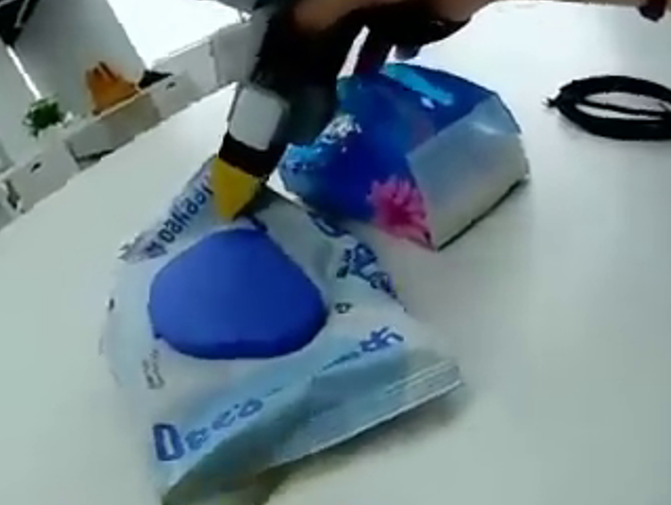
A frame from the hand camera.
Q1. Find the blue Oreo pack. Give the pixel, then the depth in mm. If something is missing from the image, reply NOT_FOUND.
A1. NOT_FOUND

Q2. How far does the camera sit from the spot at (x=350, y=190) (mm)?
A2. roughly 248 millimetres

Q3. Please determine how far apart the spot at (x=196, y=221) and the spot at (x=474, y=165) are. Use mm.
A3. roughly 154 millimetres

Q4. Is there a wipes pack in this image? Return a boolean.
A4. true

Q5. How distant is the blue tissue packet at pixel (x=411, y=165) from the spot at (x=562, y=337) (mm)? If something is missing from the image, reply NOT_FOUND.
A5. roughly 101 millimetres

